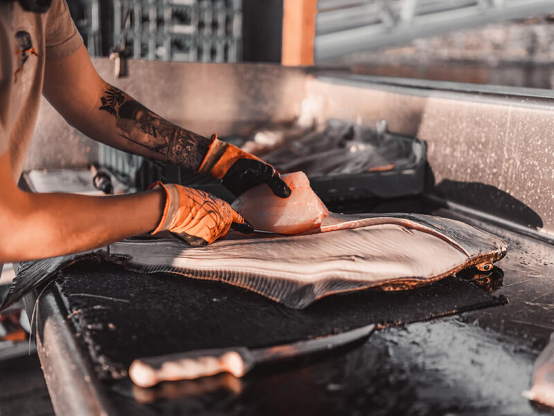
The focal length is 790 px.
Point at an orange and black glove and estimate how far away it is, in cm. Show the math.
Location: (197, 215)
Opposite edges: (151, 188), (252, 230)
Size in pixels = √((252 − 151)² + (230 − 188)²) = 109 px
Real size ≈ 17.8 cm
Distance from the camera = focal length × real size ÷ size in pixels = 790 × 17.8 ÷ 109 = 129.0 cm
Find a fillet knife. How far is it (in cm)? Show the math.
Location: (230, 359)
Opposite edges: (129, 374), (370, 334)
Size in pixels = √((370 − 129)² + (374 − 334)²) = 244 px
Real size ≈ 32.5 cm
Distance from the camera = focal length × real size ÷ size in pixels = 790 × 32.5 ÷ 244 = 105.2 cm
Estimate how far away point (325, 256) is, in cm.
127.3
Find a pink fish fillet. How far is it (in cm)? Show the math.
Location: (282, 208)
Opposite edges: (233, 207), (325, 207)
Size in pixels = 325 − 233 = 92 px
Real size ≈ 17.2 cm
Distance from the camera = focal length × real size ÷ size in pixels = 790 × 17.2 ÷ 92 = 147.7 cm
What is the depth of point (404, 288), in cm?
128.6
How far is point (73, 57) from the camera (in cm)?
137.0
